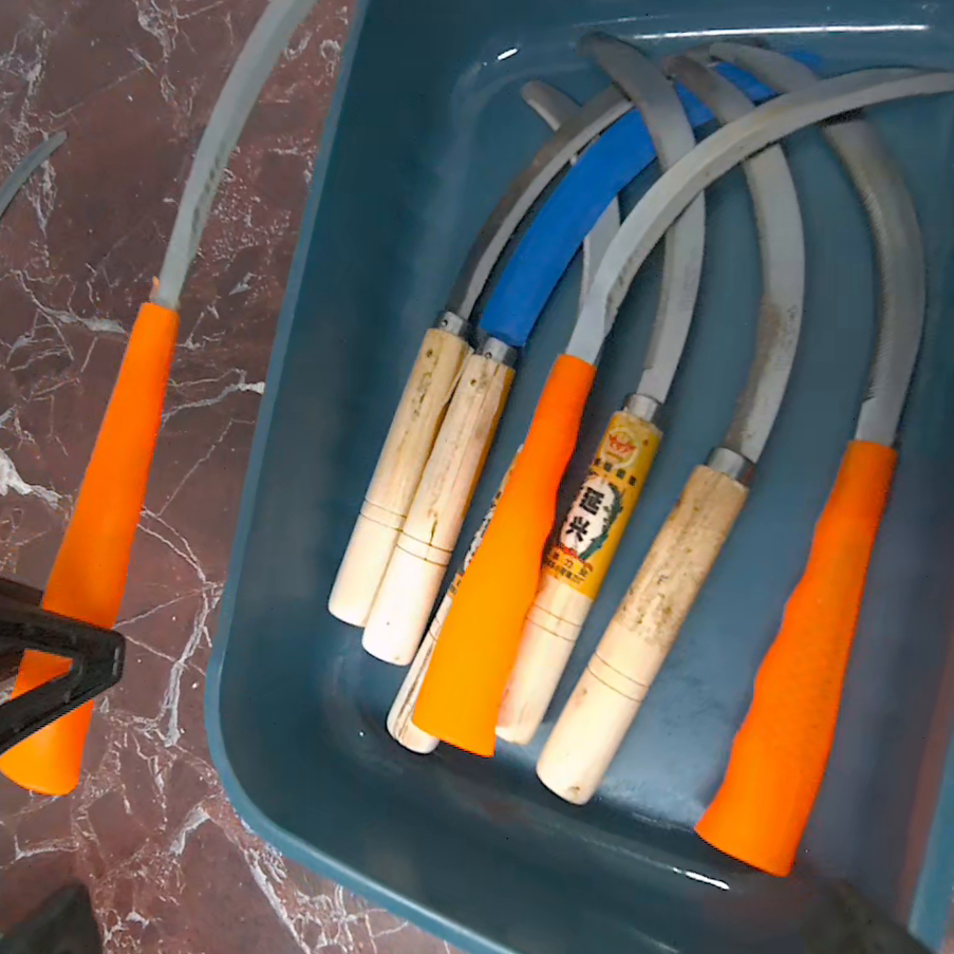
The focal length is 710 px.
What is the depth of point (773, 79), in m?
0.283
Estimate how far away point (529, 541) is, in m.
0.267
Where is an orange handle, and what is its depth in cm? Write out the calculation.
Pixel: (758, 816)
Endpoints: (739, 859), (895, 462)
Size in the image = sqrt((895 - 739)**2 + (859 - 462)**2) = 427 px
Real size ~ 14.1 cm
Depth = focal length * real size / size in the image = 710 * 14.1 / 427 = 23.4 cm
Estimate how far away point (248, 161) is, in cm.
40.2
